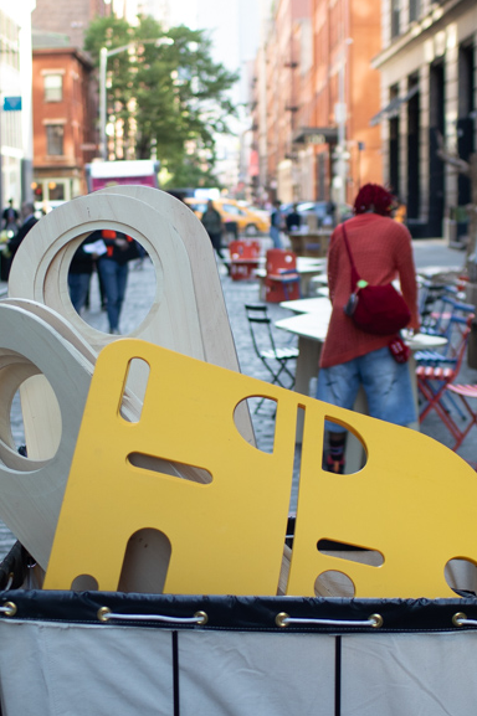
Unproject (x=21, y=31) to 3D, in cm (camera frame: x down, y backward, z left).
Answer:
(-1457, -5560, 967)

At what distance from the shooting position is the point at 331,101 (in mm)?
77680

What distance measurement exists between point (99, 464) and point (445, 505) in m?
0.75

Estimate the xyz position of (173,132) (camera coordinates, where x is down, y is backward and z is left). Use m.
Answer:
(-14.26, -78.66, 4.12)

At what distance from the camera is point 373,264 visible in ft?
25.2

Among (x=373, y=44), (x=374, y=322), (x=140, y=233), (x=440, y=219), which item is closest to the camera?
(x=140, y=233)

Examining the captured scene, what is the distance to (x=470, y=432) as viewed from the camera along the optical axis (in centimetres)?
1068

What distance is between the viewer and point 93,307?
22.2 m

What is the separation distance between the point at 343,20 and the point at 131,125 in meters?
16.0

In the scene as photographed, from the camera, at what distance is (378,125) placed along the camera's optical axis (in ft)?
215

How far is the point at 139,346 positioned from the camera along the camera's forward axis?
8.68ft

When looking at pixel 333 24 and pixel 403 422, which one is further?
pixel 333 24

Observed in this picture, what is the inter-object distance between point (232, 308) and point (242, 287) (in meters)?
5.96

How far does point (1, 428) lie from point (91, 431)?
601 mm

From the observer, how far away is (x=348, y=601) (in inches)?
97.3

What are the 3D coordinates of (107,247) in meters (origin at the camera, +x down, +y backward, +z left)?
(-1.57, -17.65, 1.86)

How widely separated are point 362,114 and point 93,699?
68521 mm

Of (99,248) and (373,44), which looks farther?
(373,44)

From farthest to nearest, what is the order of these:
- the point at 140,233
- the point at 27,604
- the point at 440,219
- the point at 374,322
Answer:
the point at 440,219, the point at 374,322, the point at 140,233, the point at 27,604

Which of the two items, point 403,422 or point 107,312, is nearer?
point 403,422

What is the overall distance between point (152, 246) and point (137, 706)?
1.53 m

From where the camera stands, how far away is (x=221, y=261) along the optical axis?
38371mm

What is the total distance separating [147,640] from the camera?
250cm
